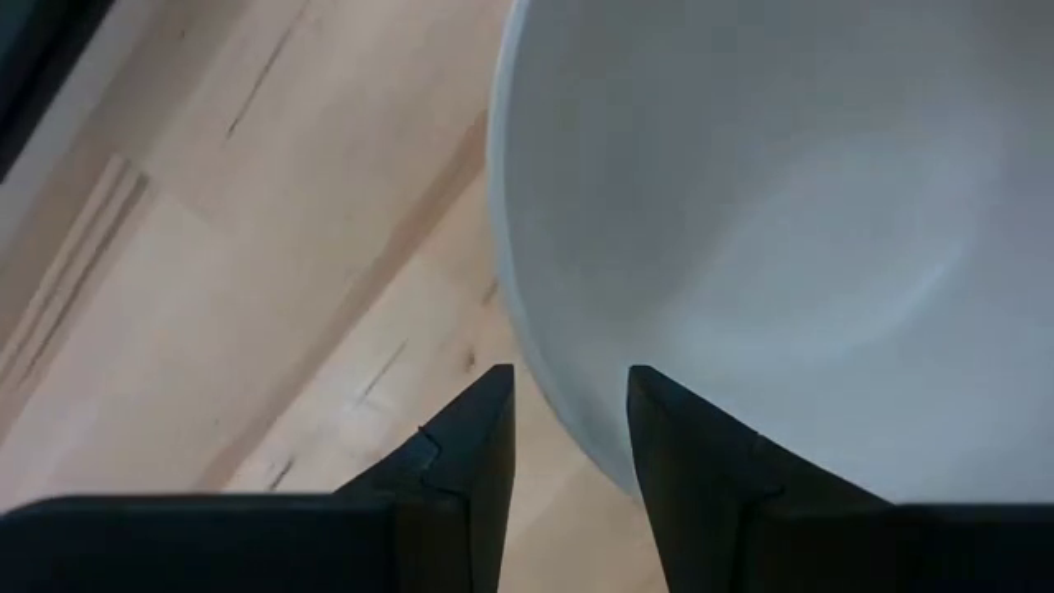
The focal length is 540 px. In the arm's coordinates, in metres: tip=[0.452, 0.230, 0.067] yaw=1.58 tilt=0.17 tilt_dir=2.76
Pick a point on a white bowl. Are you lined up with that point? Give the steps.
White bowl: at (791, 216)
Where the gripper would land: (580, 393)
Gap right in the picture ≈ 0.070 m
Gap up in the picture ≈ 0.033 m
Picture right, in the arm's axes = (cos(yaw), sin(yaw)) = (cos(1.58), sin(1.58)) = (-0.009, 1.000)
Picture up, in the arm's axes = (-sin(yaw), cos(yaw)) = (-1.000, -0.009)
Move = gap right · picture right + gap up · picture up = 0.070 · (-0.009, 1.000) + 0.033 · (-1.000, -0.009) = (-0.034, 0.070) m
Target = tip + move = (0.452, 0.230) + (-0.034, 0.070) = (0.418, 0.300) m
Distance to move = √((-0.034)² + 0.070²) = 0.078 m
Lined up (within 0.02 m)? 0.078 ≥ 0.02, so no
